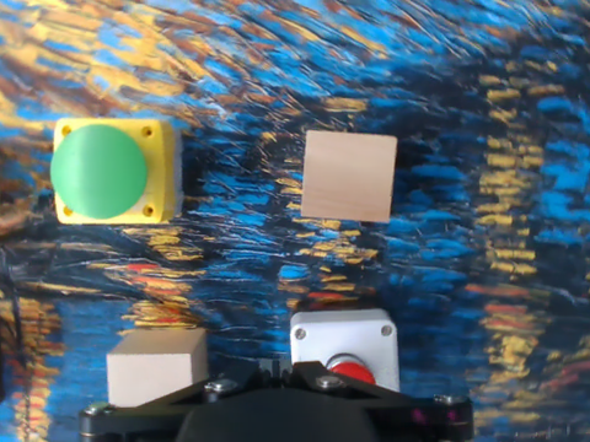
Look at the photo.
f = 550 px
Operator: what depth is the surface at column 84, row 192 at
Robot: 34.9 centimetres
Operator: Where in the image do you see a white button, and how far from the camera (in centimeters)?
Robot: column 343, row 350, 37.3 centimetres
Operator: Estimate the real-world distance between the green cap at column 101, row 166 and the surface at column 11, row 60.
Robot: 15.3 centimetres
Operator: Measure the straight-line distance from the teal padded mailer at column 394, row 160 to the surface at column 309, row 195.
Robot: Not found
